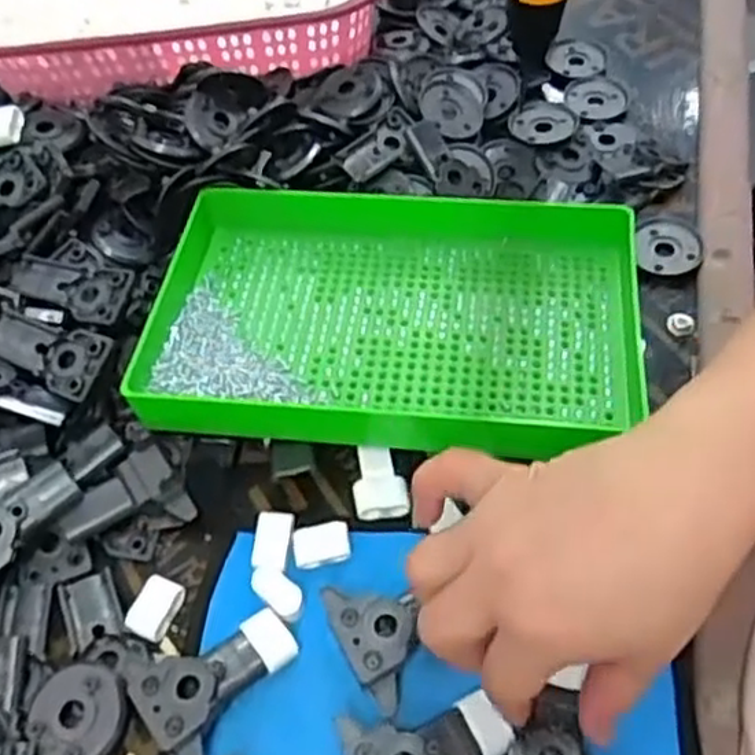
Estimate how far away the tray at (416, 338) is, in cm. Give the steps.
Opposite edges: (133, 348), (646, 375)
Actual size: about 26.7 cm
Apparent size = sqrt((646 - 133)^2 + (375 - 348)^2) = 514 px
Focal length: about 860 px
Depth = focal length * actual size / apparent size = 860 * 26.7 / 514 = 44.7 cm
